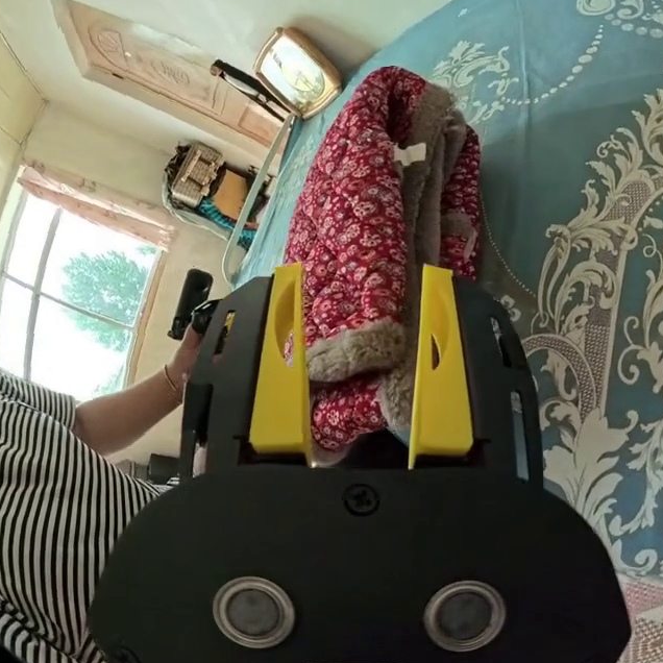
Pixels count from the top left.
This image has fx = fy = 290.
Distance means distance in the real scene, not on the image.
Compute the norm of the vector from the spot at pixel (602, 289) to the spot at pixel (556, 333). Looks like 0.057 meters.
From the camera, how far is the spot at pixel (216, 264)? The spot at pixel (216, 264) sits about 3.421 meters away.
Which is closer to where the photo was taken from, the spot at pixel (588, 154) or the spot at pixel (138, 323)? The spot at pixel (588, 154) is closer.
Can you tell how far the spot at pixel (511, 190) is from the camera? Roughly 0.271 meters from the viewpoint.
